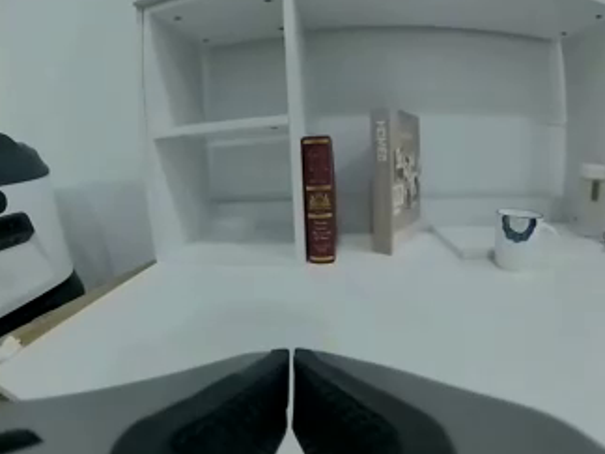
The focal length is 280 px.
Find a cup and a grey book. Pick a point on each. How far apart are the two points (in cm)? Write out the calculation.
Cup: at (514, 232), depth ~ 38.6 cm
Grey book: at (393, 180), depth ~ 50.8 cm
Offset in the image plane ~ 19.4 cm
Depth offset = 50.8 - 38.6 = 12.2 cm
Distance = sqrt(offset in the image plane**2 + depth offset**2) = sqrt(19.4**2 + 12.2**2) = 22.9 cm
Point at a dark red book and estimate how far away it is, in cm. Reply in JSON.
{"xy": [318, 198], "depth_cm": 48.5}
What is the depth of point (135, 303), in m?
0.379
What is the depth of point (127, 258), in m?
0.886
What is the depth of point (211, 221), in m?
0.748
